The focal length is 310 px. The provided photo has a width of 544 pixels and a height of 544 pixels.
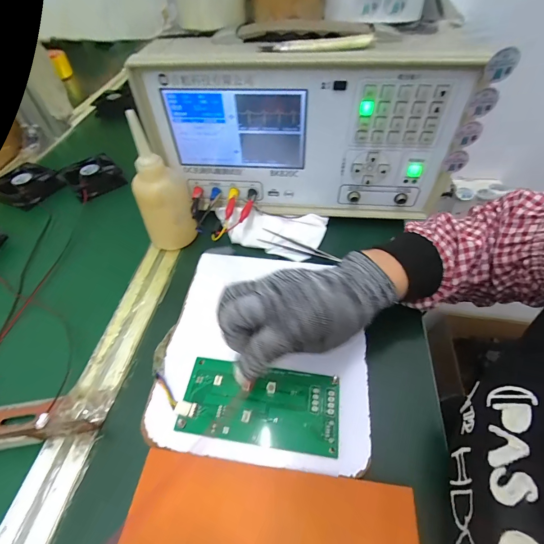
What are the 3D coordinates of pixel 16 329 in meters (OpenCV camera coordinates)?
(-0.364, 0.083, 0.444)

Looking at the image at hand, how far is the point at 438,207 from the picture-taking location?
0.594m

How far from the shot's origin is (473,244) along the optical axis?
29.3cm

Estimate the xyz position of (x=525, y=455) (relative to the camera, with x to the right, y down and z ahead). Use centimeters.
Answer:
(14.7, 10.6, 18.0)

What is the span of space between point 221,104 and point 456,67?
0.228 m

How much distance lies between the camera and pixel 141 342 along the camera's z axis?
0.330 m

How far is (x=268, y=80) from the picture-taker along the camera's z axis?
0.309 meters

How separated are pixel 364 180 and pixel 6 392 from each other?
54.7cm

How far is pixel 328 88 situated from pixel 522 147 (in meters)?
0.388

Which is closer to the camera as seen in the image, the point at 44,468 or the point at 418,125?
the point at 44,468

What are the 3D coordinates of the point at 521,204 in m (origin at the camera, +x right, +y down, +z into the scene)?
(0.231, -0.062, 0.288)

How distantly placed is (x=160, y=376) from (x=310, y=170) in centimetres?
31.5

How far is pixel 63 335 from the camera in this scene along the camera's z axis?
0.470m

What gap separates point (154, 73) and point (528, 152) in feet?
1.851

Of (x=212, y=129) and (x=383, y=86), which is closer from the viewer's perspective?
(x=383, y=86)

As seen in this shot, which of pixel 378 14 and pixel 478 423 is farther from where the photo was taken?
pixel 378 14

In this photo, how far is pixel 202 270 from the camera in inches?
14.67

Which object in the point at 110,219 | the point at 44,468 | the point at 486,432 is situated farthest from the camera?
the point at 110,219

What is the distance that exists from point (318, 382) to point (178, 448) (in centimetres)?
12.9

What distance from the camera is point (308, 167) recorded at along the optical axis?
0.423 metres

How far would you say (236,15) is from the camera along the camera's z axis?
0.355m

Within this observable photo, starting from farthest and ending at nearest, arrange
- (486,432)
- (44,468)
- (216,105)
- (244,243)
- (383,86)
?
1. (244,243)
2. (216,105)
3. (383,86)
4. (44,468)
5. (486,432)

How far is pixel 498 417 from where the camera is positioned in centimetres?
20.5
